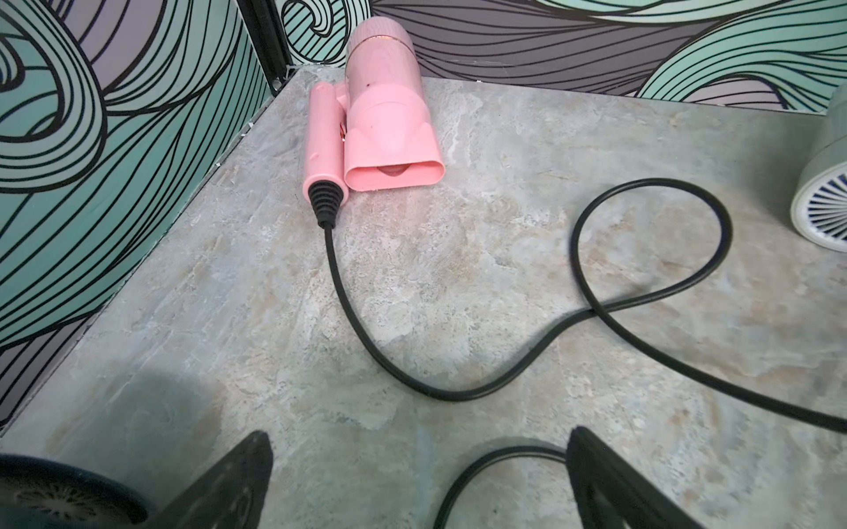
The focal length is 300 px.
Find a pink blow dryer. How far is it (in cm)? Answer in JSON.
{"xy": [369, 151], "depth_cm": 20.9}
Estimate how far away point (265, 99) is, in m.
0.40
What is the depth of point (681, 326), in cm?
18.3
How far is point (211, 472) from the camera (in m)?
0.07
